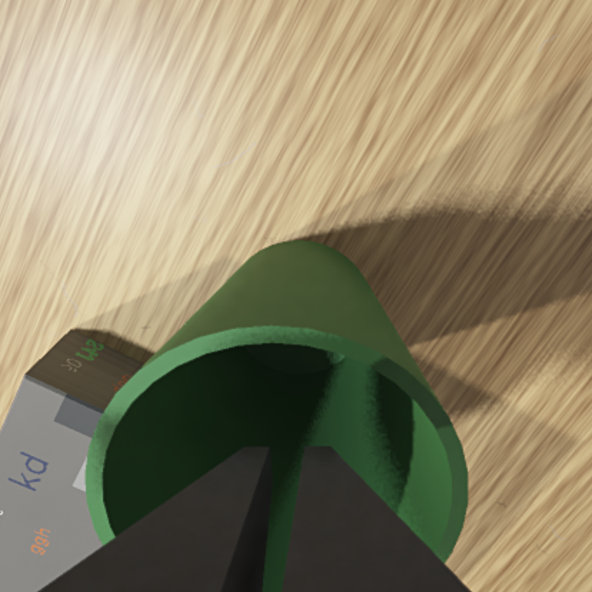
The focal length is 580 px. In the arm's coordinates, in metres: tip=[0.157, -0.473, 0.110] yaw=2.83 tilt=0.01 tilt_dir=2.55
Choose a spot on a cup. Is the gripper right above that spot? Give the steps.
Cup: pixel (282, 406)
Going straight down, the gripper lands at: (306, 280)
Error right in the image ≈ -0.008 m
Error up in the image ≈ -0.035 m
Image right, in the arm's axes = (cos(yaw), sin(yaw)) = (cos(2.83), sin(2.83)) = (-0.952, 0.307)
Image up, in the arm's axes = (-sin(yaw), cos(yaw)) = (-0.307, -0.952)
Move = error right × image right + error up × image up = -0.008 × (-0.952, 0.307) + (-0.035) × (-0.307, -0.952) = (0.018, 0.031) m
Goal = tip + move = (0.157, -0.473) + (0.018, 0.031) = (0.175, -0.442) m
Length of the move = √(0.018² + 0.031²) = 0.036 m
Lined up (within 0.02 m)? 0.036 ≥ 0.02, so no
